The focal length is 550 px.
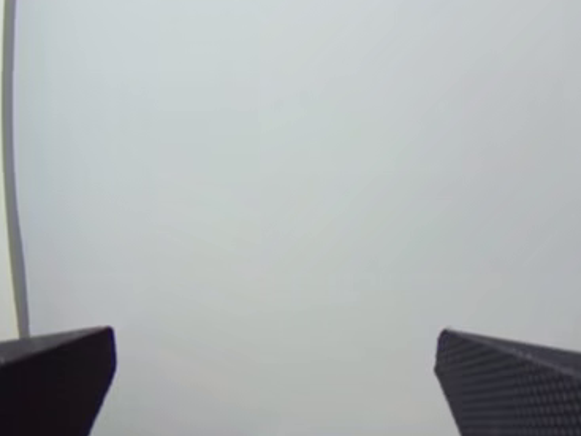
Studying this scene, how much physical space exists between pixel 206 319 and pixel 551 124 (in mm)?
491

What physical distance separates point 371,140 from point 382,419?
349 millimetres

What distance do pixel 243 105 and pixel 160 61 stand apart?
0.132 meters

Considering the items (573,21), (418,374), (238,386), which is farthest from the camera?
(238,386)

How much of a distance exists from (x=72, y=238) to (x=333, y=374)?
1.368ft

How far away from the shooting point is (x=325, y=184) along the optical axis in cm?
64.1

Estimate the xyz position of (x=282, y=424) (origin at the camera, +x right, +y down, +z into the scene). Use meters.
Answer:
(-0.009, 0.276, 0.697)

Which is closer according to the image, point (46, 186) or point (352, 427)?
point (352, 427)

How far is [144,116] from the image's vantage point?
69.7cm

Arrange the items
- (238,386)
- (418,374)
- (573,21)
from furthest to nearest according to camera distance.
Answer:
(238,386)
(418,374)
(573,21)

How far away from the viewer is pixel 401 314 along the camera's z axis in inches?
25.04

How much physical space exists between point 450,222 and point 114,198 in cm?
44.0

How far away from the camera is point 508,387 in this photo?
8.0 cm

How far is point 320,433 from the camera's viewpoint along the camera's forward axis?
685 mm

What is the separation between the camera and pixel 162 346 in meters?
0.734

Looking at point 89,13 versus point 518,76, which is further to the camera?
point 89,13

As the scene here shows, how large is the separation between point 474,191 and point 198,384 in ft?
1.450

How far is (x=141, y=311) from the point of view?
0.736 meters

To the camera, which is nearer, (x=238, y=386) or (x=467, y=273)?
(x=467, y=273)

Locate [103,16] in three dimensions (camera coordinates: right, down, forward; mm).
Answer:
(-260, -281, 698)

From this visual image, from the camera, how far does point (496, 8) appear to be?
0.557 metres

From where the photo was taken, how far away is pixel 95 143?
0.725m

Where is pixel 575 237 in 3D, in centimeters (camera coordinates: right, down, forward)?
(32.7, 2.4, 56.9)
